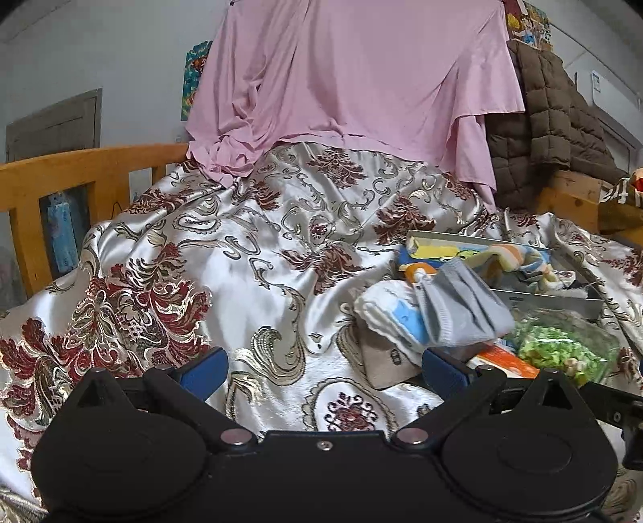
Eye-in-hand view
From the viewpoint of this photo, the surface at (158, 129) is 107.5 centimetres away.
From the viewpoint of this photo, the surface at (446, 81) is 97.5 centimetres away.
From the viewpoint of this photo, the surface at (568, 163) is 60.5 centimetres away.
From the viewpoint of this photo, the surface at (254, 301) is 25.9 centimetres away.
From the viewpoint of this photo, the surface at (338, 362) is 25.2 centimetres away.
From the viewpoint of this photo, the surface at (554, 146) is 62.2 centimetres away.
